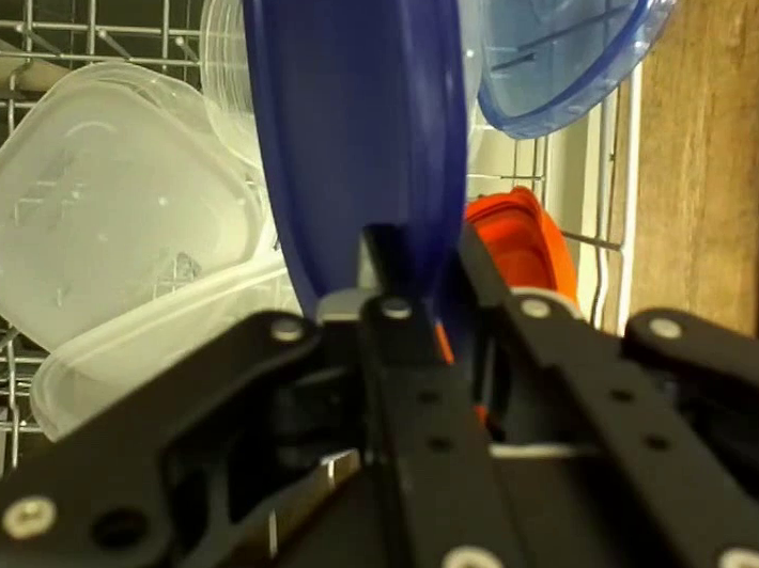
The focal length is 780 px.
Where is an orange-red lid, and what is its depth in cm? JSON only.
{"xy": [514, 225], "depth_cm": 40.6}
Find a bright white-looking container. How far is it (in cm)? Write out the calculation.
Pixel: (114, 209)
Endpoints: (48, 92), (144, 304)
Apparent size = sqrt((144 - 48)^2 + (304 - 92)^2) = 233 px
Actual size: about 12.2 cm
Distance from the camera = focal length * actual size / apparent size = 780 * 12.2 / 233 = 40.8 cm
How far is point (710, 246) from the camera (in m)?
1.087
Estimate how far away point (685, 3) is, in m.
1.071
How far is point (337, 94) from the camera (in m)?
0.179
